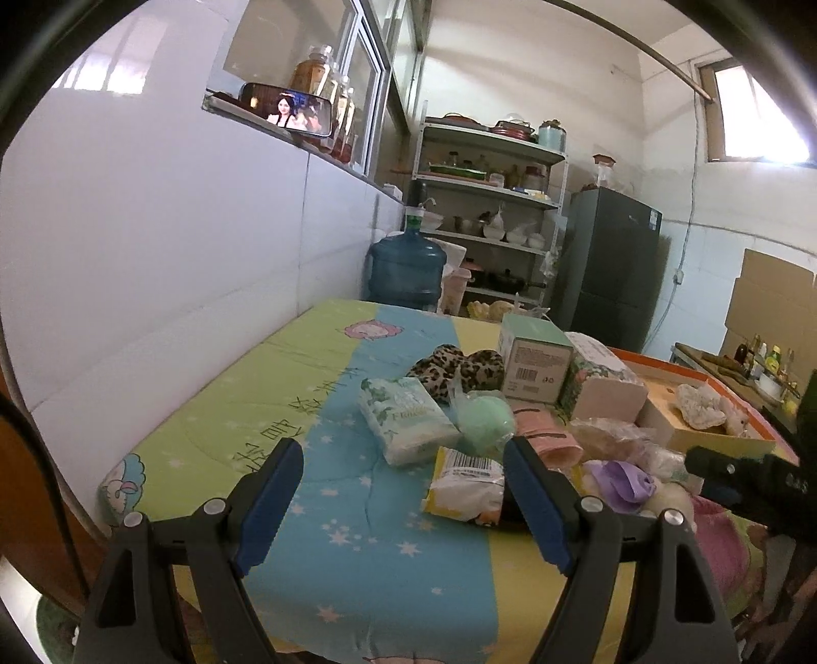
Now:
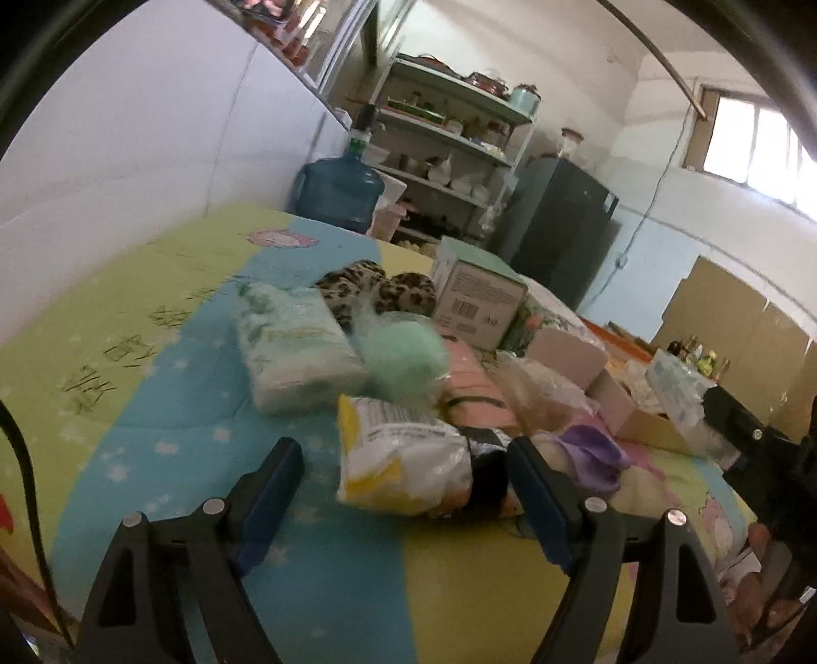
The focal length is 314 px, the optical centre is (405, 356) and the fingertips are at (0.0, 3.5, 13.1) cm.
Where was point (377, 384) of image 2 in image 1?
[465, 442]
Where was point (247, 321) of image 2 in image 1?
[374, 407]
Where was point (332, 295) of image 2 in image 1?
[426, 379]
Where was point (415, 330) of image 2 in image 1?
[488, 403]
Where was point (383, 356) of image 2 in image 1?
[469, 424]
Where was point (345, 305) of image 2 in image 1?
[437, 385]
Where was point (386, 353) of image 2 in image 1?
[470, 422]
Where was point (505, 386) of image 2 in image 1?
[558, 431]
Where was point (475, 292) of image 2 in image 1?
[532, 360]
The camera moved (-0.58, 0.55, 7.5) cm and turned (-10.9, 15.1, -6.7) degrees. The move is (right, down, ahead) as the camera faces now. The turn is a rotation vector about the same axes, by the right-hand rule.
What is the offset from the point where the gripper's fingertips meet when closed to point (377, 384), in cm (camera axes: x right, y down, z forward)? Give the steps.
In image 1: (465, 442)
Lens distortion: small
With the camera's turn undone = (465, 442) rotated by (10.9, -15.1, 6.7) degrees = (374, 381)
Parallax in x = 374 - 377 = -3 px, too small to triangulate
Estimated depth ≈ 13.8 cm
Right of the camera = (x - centre x) × depth / focal length = (377 - 405) × 13.8 / 314 = -1.2 cm
Down from the camera = (y - centre y) × depth / focal length = (384 - 356) × 13.8 / 314 = 1.2 cm
From the fingertips = (right, down, depth) - fingertips = (-1.2, 1.2, 13.8) - (0.0, 3.5, 13.1) = (-1.2, -2.3, 0.7) cm
Between the fingers? no
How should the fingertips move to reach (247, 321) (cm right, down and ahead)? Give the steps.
In image 1: (374, 407)
Lens distortion: too large to triangulate
Estimated depth ≈ 14.1 cm
Right of the camera ≈ -7.8 cm
Down from the camera ≈ -1.8 cm
From the fingertips = (right, down, depth) - fingertips = (-7.8, -1.8, 14.1) - (0.0, 3.5, 13.1) = (-7.8, -5.3, 1.0) cm
Between the fingers? no
